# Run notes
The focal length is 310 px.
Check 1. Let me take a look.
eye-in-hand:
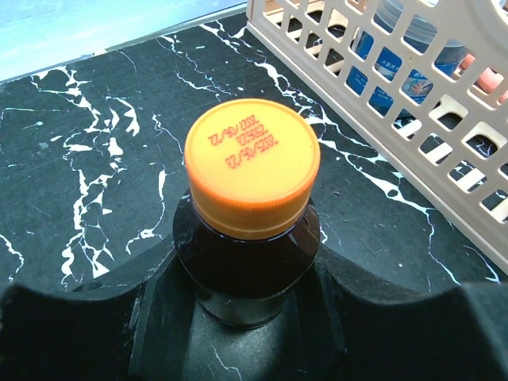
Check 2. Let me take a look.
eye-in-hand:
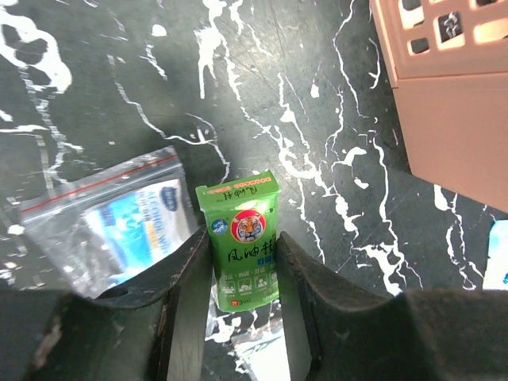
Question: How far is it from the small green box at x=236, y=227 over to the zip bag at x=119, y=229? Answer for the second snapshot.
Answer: Estimated: 8 cm.

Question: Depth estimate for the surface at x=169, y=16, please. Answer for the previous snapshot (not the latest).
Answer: It's roughly 26 cm from the lens.

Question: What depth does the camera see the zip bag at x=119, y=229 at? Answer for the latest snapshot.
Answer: That's 17 cm.

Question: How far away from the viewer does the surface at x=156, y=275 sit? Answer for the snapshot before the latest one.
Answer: Depth: 9 cm.

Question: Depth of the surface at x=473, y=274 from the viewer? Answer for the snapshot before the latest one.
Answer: 16 cm.

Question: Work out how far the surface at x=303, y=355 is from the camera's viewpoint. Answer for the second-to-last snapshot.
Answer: Depth: 10 cm.

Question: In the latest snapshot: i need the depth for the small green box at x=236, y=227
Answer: Roughly 13 cm.

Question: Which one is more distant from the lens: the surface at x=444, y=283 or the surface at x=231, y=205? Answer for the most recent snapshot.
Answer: The surface at x=444, y=283 is further.

